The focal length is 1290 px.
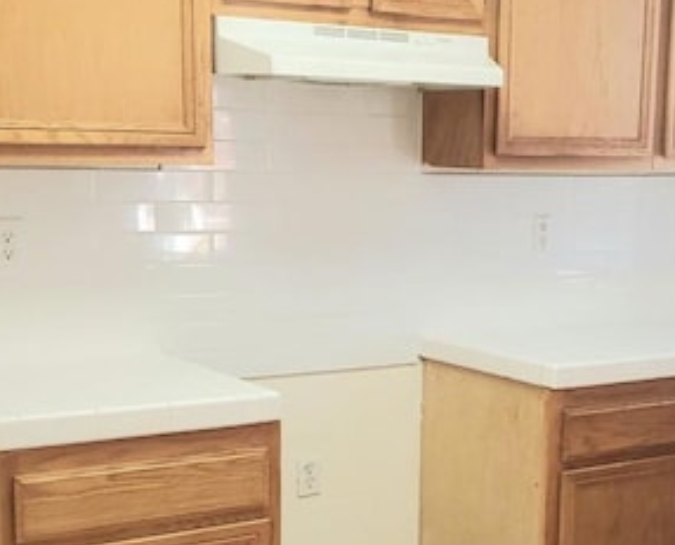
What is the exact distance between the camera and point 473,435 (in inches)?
136

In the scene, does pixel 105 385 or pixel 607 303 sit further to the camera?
pixel 607 303

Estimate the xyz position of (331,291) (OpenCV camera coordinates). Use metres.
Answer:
(-0.01, 0.05, 3.49)

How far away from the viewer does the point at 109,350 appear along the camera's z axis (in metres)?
3.22

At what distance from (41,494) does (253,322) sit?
914mm

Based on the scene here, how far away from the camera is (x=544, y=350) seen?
3.39 meters

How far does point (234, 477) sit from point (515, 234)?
134 cm

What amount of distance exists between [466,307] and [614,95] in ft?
2.42

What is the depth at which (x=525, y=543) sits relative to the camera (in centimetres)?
329

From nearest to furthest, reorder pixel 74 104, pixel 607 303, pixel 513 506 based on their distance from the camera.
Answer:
1. pixel 74 104
2. pixel 513 506
3. pixel 607 303

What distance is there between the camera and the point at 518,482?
3298mm

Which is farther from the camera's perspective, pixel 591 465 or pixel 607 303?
pixel 607 303

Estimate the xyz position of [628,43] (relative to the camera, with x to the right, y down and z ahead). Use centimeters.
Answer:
(79, -62, 347)

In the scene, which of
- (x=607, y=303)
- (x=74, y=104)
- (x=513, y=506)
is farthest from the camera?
(x=607, y=303)

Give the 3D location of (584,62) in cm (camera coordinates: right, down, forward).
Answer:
(65, -56, 341)

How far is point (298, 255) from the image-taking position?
3436 mm

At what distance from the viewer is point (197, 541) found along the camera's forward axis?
9.07 ft

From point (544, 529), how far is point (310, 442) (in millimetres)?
681

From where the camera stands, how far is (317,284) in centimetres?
347

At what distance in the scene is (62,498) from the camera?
262 cm

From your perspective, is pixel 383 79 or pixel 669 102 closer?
pixel 383 79

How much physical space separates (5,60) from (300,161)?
91 centimetres

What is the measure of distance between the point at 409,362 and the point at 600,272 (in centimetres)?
73
